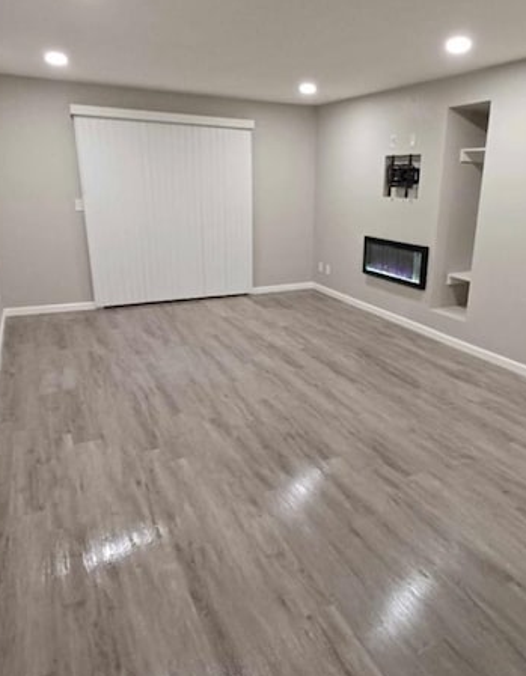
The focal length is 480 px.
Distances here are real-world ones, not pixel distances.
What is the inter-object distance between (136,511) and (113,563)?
0.98 ft

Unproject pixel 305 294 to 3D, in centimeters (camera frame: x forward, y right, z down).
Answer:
(593, 57, -56)

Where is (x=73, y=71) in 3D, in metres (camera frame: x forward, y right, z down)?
(4.15, -1.55, -2.24)

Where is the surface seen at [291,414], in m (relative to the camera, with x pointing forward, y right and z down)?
(2.99, 0.20, 0.47)

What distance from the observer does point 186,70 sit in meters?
3.84

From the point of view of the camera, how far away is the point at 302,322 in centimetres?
481

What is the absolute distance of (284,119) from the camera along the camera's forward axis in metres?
5.45

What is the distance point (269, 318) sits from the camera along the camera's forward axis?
4973mm

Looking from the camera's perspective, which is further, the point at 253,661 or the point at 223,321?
the point at 223,321

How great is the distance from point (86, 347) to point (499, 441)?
3284 millimetres

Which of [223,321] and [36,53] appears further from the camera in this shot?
[223,321]

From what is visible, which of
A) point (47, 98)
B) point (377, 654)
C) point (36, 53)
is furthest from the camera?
point (47, 98)

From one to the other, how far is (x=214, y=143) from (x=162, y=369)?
2.76m

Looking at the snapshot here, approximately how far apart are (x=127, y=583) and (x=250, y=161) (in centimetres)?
458

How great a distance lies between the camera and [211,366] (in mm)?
3758

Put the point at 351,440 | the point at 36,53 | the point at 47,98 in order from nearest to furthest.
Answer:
the point at 351,440 < the point at 36,53 < the point at 47,98

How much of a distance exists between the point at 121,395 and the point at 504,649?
2.58 meters

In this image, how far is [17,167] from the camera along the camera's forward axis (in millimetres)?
4681

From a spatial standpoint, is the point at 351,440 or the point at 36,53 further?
the point at 36,53

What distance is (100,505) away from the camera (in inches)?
88.1

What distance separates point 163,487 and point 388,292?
10.9ft

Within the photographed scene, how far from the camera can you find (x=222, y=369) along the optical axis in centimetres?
370

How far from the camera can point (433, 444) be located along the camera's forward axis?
260cm
